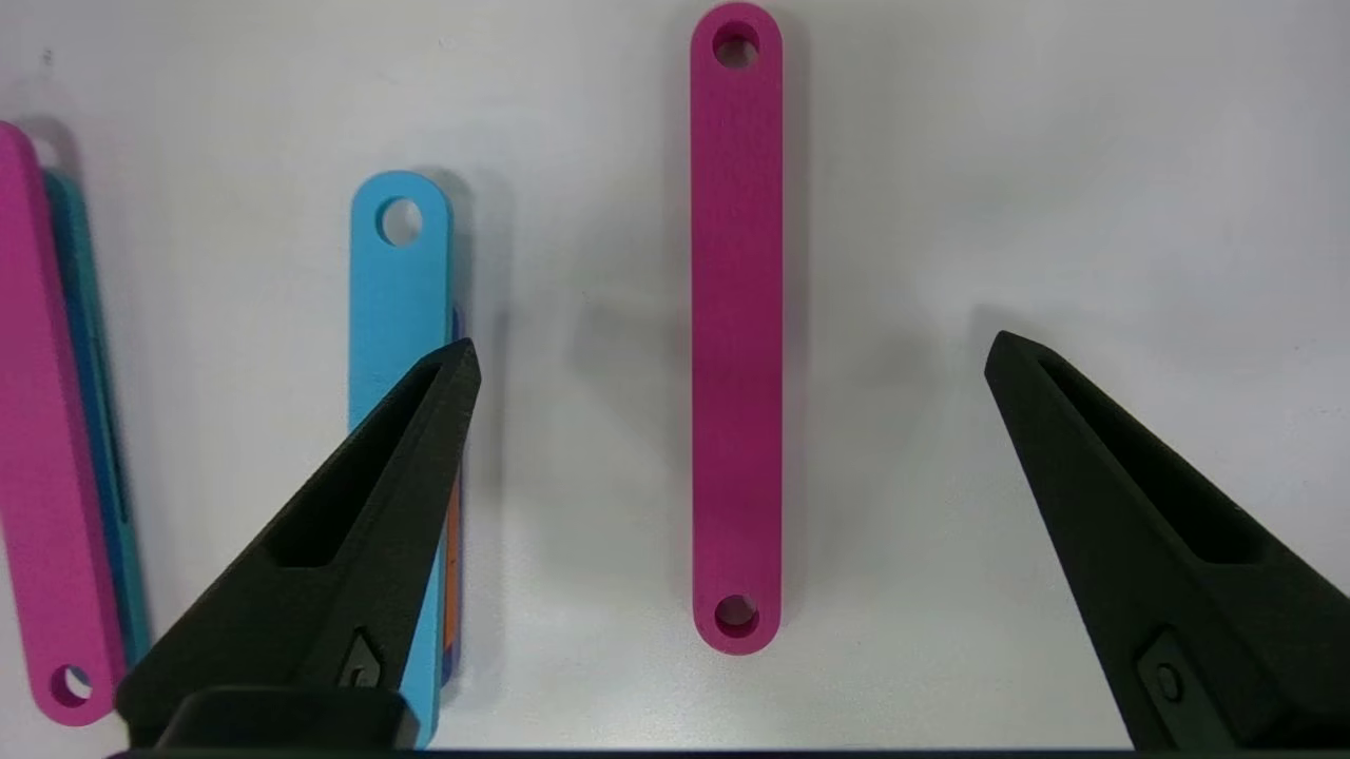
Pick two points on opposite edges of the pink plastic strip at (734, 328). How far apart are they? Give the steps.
Actual size ≈ 1.7 cm
Endpoints: (692, 328), (782, 328)
Apparent size = 782 − 692 = 90 px
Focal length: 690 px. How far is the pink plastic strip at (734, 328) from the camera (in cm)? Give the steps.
Depth = focal length × actual size ÷ apparent size = 690 × 1.7 ÷ 90 = 13.0 cm
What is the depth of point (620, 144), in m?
0.141
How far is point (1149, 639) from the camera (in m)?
0.082
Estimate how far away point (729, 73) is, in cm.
13.1
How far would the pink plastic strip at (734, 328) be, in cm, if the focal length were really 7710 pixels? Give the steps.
Depth = focal length × actual size ÷ apparent size = 7710 × 1.7 ÷ 90 = 145.6 cm
